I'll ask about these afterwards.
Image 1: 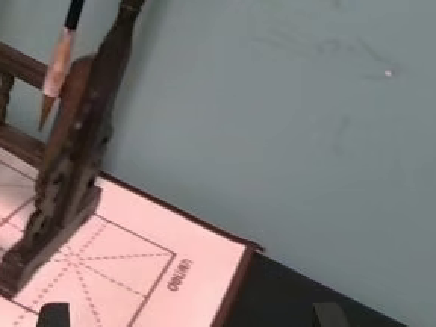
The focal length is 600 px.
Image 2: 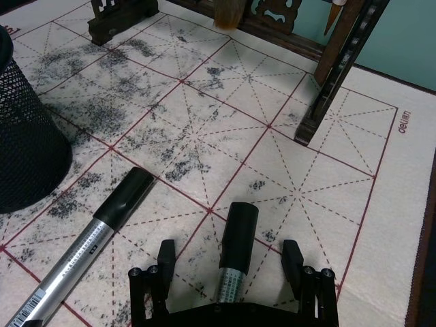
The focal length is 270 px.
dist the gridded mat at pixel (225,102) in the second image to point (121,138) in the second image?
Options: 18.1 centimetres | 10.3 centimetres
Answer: 10.3 centimetres
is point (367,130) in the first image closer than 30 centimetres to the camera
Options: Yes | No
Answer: No
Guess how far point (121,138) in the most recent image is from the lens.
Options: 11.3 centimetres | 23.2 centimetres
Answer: 23.2 centimetres
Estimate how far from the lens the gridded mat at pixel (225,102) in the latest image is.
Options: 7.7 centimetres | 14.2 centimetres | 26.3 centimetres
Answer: 26.3 centimetres
